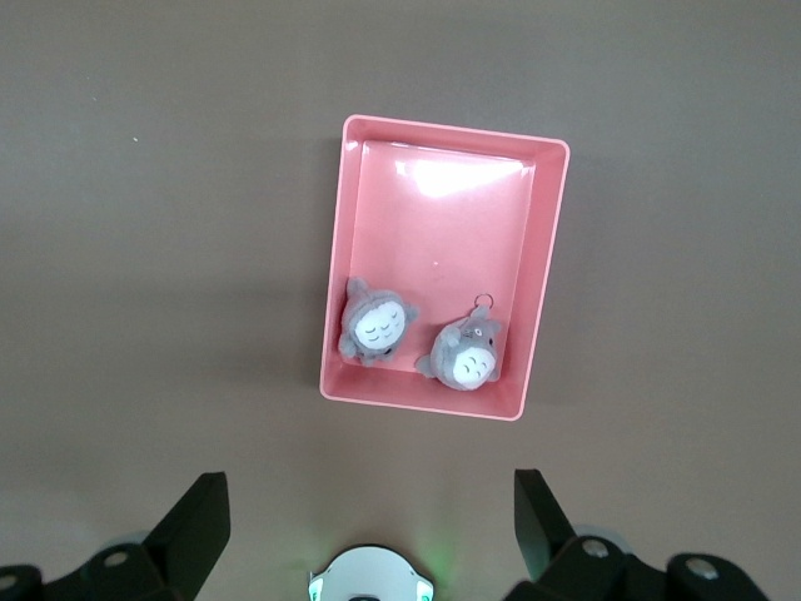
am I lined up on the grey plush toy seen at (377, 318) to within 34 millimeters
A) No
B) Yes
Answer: B) Yes
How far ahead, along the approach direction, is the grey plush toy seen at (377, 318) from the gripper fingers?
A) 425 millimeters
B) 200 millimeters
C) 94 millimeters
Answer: A) 425 millimeters
